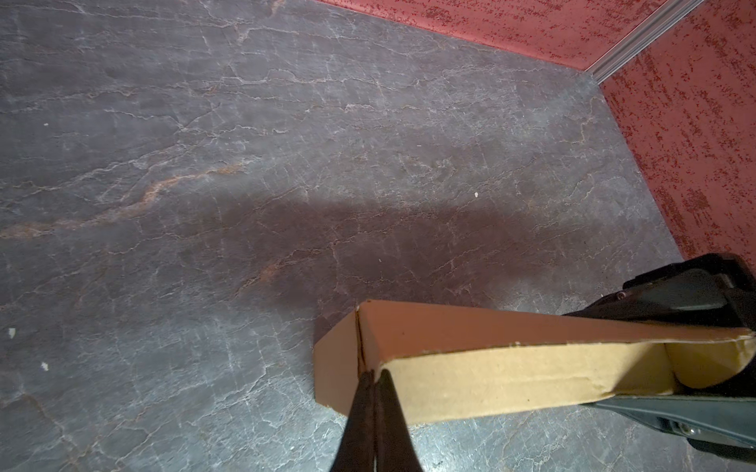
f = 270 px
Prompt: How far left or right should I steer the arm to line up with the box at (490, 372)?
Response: 5.2 centimeters right

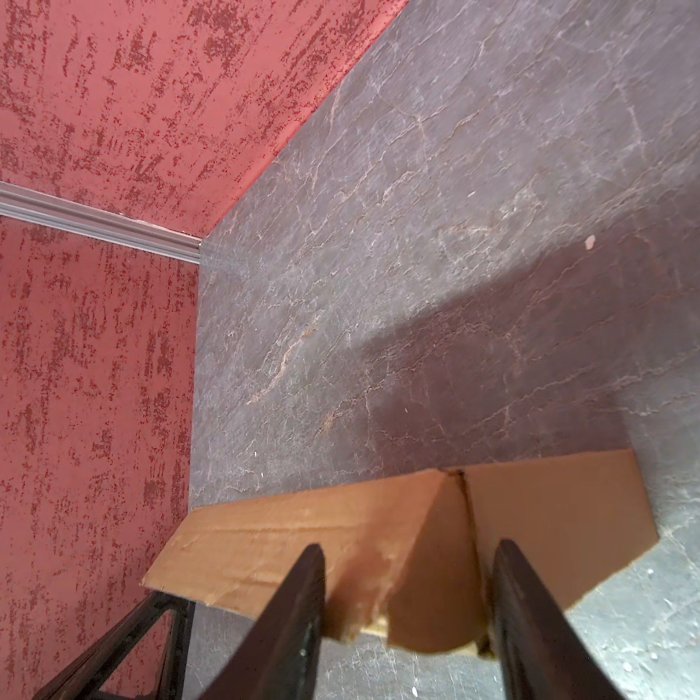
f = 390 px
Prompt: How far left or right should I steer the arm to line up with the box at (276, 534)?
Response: 4.4 centimeters left

